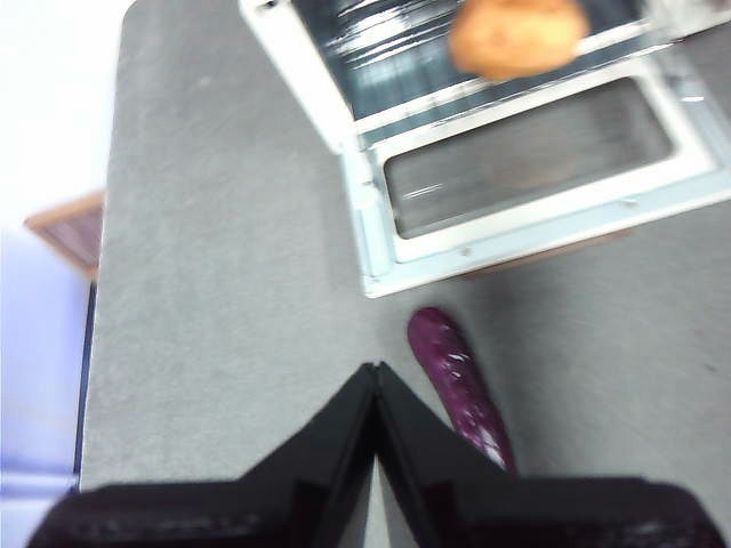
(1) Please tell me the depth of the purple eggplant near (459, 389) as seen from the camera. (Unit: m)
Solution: 0.373 m
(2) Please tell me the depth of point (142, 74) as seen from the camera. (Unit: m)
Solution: 0.690 m
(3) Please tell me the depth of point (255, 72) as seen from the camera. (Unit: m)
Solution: 0.625 m
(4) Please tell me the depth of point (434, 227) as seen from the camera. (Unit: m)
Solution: 0.474 m
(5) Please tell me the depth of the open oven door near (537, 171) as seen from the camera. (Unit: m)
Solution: 0.462 m
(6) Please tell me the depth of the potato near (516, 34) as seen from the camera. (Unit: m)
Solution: 0.343 m
